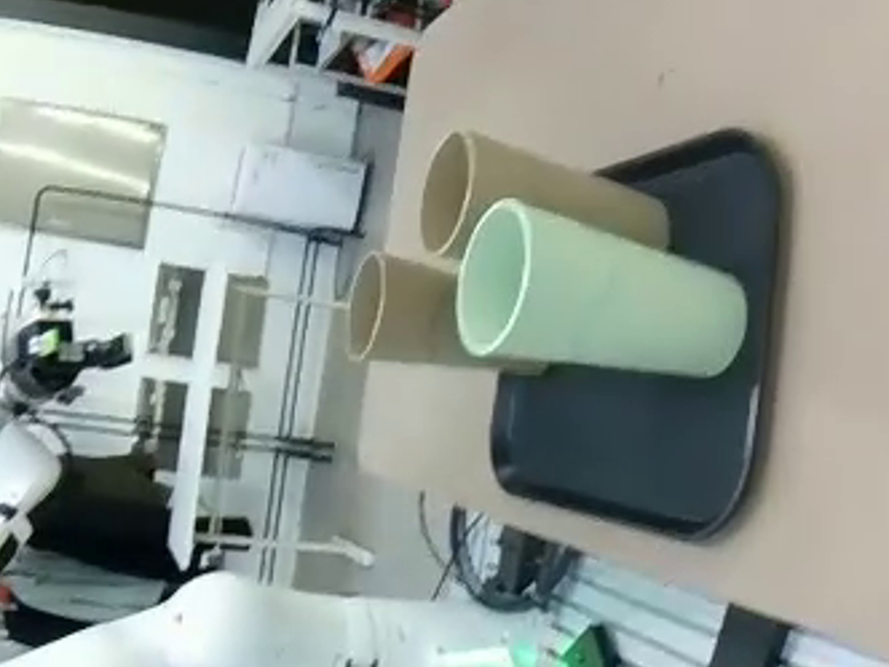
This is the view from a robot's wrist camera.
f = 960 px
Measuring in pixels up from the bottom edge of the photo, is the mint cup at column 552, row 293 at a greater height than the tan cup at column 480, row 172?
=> no
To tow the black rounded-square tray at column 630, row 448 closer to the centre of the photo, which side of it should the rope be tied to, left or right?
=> left
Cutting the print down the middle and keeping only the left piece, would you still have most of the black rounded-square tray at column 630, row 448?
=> no
